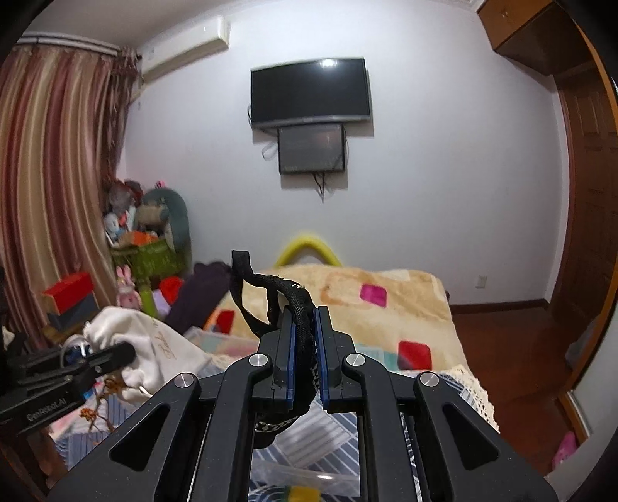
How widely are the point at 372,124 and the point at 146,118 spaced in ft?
5.834

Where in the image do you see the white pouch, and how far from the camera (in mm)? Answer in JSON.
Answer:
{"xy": [155, 355], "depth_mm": 157}

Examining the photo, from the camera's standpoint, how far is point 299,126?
125.3 centimetres

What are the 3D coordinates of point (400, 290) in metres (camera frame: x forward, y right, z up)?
(0.708, 0.312, -0.107)

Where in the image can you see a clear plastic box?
(301, 479)

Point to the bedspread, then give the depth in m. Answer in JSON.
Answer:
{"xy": [471, 390], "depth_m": 0.206}

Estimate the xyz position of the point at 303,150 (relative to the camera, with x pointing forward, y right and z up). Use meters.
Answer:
(1.289, 0.008, 0.610)

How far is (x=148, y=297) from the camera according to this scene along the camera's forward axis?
0.878 metres

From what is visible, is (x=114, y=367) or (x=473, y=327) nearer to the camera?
(x=114, y=367)

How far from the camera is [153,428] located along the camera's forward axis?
48mm

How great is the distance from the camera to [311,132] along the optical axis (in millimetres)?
1247

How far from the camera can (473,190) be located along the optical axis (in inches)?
47.54

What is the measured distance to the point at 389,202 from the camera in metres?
1.359

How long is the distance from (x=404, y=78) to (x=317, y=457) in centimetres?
170.5

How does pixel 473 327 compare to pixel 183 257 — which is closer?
pixel 473 327

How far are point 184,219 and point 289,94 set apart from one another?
1.105m

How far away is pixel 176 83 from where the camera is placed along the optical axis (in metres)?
1.322

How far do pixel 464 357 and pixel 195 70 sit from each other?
7.285ft

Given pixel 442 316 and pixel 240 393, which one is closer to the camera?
pixel 240 393

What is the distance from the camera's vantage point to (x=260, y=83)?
1199 millimetres
